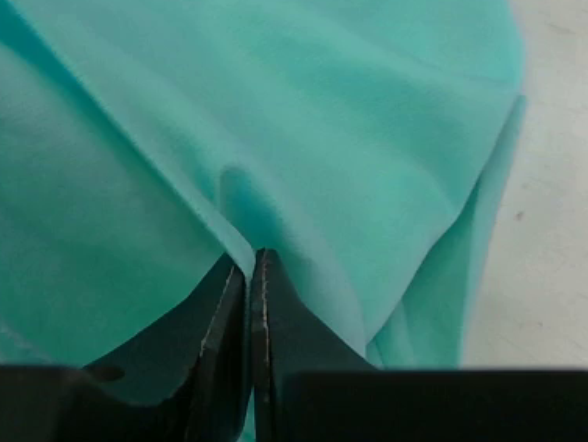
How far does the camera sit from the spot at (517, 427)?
It's roughly 3.4cm from the lens.

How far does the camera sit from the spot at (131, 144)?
It's roughly 18.0cm from the lens.

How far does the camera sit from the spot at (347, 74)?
It's roughly 24.6cm from the lens.

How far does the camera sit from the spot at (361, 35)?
It's roughly 25.2cm from the lens.

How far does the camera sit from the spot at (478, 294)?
It's roughly 22.2cm from the lens.

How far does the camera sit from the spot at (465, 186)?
It's roughly 22.2cm from the lens.

